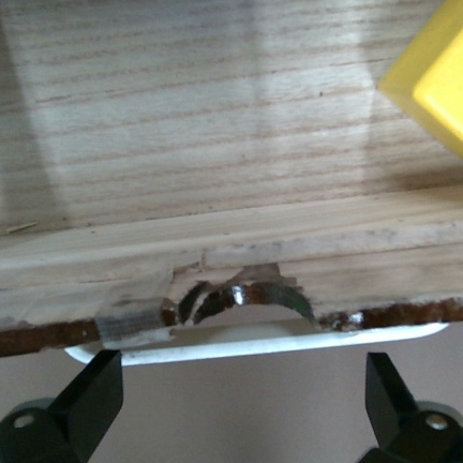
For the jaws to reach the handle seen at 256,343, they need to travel 0.5 cm right, 1.0 cm up and 0.8 cm forward.
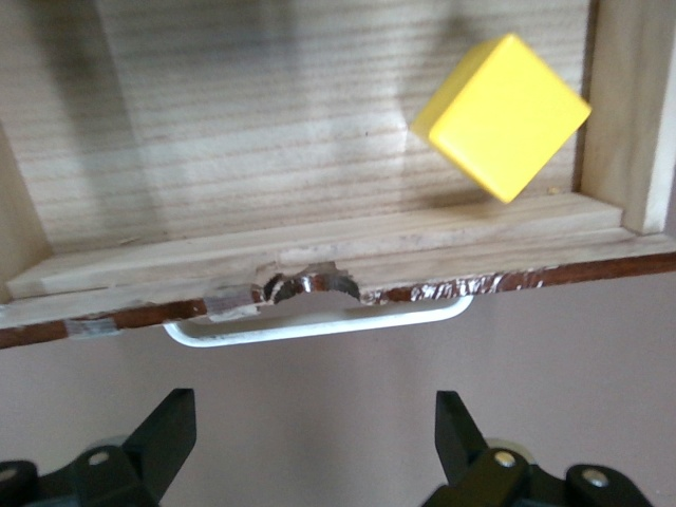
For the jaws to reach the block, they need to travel 7.6 cm right, 11.9 cm up and 1.4 cm forward.
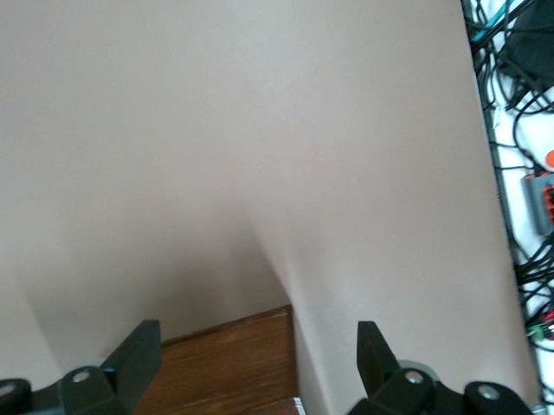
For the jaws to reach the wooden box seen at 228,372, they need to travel 5.2 cm left, 15.7 cm down and 23.3 cm forward.
